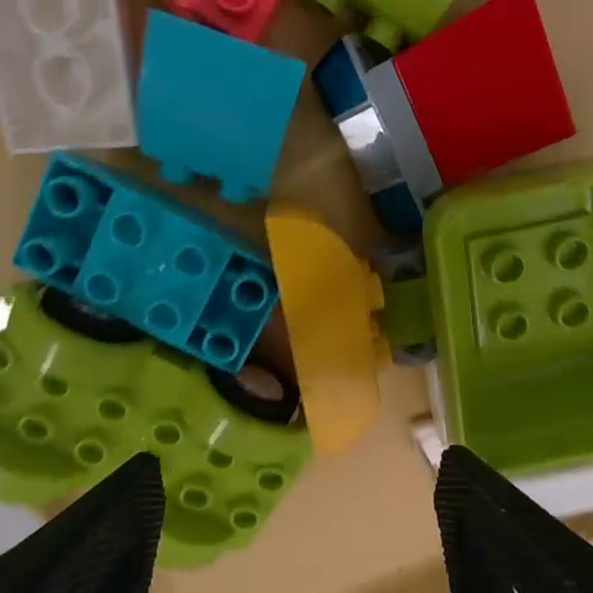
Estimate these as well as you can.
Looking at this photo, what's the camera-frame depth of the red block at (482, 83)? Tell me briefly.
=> About 4.0 in from the camera.
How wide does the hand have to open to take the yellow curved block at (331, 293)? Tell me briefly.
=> I'd estimate 0.8 in.
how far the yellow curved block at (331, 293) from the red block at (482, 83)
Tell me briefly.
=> Just about 2.2 in.
